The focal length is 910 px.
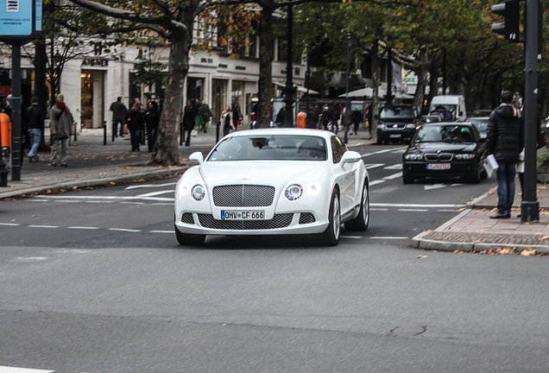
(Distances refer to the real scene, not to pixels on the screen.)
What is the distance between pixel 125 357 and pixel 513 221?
844 cm

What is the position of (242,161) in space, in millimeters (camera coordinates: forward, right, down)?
(11508, -408, -321)

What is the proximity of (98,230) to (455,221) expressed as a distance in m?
5.02

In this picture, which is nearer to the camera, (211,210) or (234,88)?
(211,210)

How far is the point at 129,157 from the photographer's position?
29.7 m

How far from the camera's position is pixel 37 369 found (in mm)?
5352

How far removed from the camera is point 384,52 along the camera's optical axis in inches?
1973

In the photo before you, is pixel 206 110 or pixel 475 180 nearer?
pixel 475 180

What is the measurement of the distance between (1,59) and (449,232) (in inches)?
1529

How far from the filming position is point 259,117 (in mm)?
36188

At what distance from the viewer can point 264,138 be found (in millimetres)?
11953

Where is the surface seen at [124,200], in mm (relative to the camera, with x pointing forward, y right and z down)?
(17531, -2874, 273)

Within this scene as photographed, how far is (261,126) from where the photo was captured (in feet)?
117

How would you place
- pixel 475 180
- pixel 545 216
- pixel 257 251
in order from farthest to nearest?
pixel 475 180 → pixel 545 216 → pixel 257 251

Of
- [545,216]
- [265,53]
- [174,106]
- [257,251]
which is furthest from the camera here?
[265,53]

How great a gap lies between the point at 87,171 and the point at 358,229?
12.4 metres

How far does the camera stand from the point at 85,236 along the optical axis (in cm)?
1216

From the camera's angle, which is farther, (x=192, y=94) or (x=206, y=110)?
(x=192, y=94)

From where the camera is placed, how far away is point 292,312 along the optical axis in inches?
275

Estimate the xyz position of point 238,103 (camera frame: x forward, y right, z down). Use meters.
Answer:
(64.25, -2.52, -5.86)

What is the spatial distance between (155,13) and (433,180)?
453 inches

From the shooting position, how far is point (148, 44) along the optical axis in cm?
3669

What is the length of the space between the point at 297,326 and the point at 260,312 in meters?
0.58
